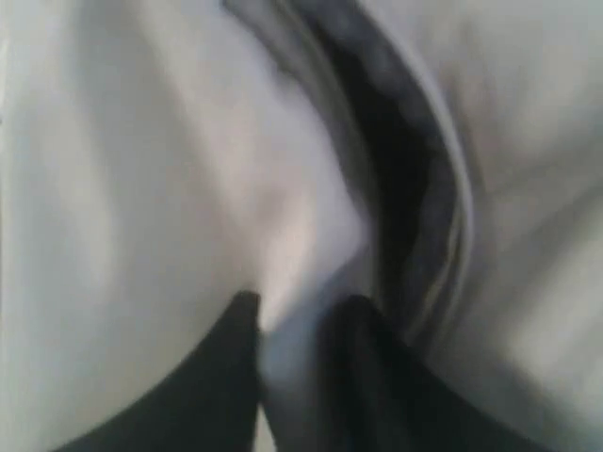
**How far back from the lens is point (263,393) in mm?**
roughly 104 millimetres

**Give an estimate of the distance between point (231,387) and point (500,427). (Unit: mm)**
roughly 43 millimetres

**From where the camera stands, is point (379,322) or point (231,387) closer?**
point (231,387)

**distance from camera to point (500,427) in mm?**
roughly 66 millimetres

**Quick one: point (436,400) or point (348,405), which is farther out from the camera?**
point (348,405)

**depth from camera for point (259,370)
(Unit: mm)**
roughly 103 millimetres

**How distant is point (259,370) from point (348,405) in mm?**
roughly 22 millimetres

